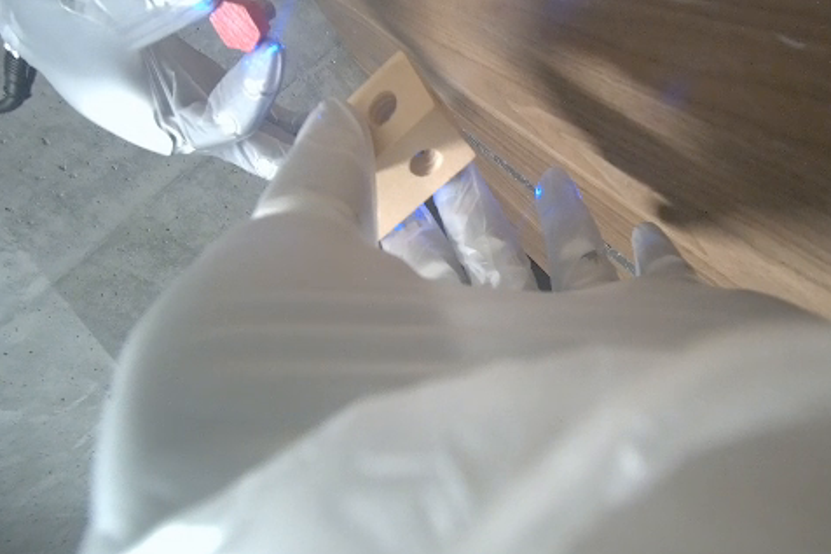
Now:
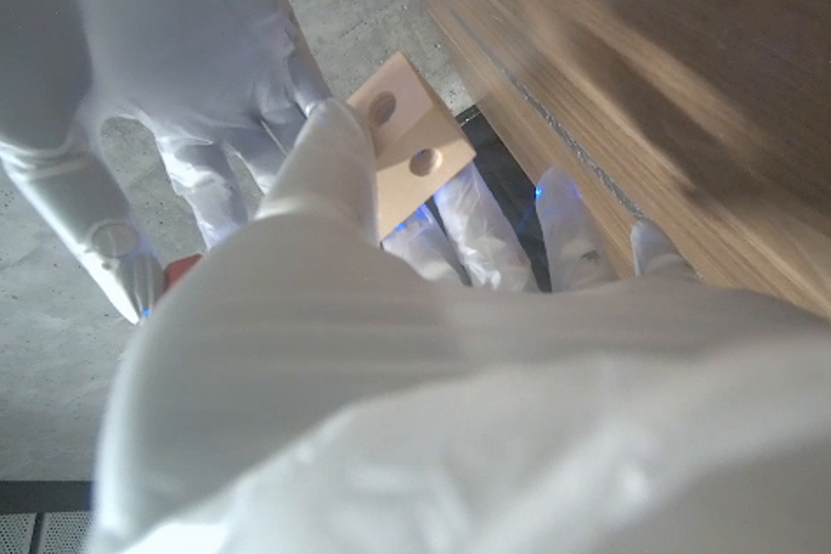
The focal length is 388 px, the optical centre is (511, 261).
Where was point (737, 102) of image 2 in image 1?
[527, 73]
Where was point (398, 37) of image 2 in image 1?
[332, 88]
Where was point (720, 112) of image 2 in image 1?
[524, 83]
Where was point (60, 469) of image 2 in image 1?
out of view
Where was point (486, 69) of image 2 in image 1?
hidden
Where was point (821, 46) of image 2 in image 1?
[536, 29]
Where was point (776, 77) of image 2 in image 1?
[531, 52]
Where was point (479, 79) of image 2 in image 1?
hidden
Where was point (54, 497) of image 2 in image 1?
out of view
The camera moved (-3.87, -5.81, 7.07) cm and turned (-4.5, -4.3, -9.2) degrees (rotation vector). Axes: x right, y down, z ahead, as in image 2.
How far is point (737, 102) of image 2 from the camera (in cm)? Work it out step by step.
In image 1: (527, 73)
Lens distortion: small, but non-square pixels can throw off triangulation
Estimated depth ≈ 13.8 cm
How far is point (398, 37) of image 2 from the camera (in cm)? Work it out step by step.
In image 1: (332, 88)
Lens distortion: small, but non-square pixels can throw off triangulation
Estimated depth ≈ 75.1 cm
